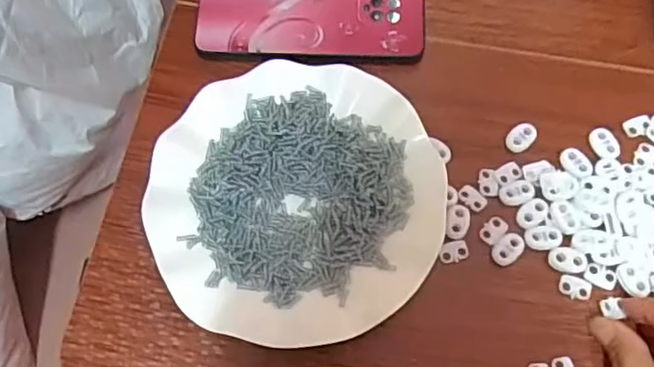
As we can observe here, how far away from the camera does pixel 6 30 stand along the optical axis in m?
0.577

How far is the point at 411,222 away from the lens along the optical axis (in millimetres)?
370

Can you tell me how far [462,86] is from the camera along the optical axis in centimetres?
42.6

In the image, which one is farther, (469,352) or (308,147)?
(308,147)

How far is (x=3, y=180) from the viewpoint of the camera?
725 mm

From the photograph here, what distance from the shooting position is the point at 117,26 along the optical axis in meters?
0.679

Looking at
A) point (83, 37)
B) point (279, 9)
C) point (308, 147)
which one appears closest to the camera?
point (308, 147)

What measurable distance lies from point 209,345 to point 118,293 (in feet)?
0.238

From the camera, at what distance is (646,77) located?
42.1 centimetres

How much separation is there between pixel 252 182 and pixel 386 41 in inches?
5.60

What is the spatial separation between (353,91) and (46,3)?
39.3 cm

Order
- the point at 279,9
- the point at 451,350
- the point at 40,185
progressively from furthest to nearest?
the point at 40,185 > the point at 279,9 > the point at 451,350

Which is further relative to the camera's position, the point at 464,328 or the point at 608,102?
the point at 608,102

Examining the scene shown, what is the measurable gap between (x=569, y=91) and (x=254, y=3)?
9.15 inches

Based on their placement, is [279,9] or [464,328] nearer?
[464,328]

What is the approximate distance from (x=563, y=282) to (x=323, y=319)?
5.98 inches

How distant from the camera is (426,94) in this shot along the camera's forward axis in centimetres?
42.2

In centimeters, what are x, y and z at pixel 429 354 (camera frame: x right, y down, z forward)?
(6.0, 10.1, 34.9)

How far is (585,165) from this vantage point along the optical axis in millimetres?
394

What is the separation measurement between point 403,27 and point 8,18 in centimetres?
40.2

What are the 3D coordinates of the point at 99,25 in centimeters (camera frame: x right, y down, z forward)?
(-25.8, -17.8, 65.7)

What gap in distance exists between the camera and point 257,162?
1.259 feet

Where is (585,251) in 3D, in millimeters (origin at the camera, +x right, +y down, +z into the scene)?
(161, 42, 374)
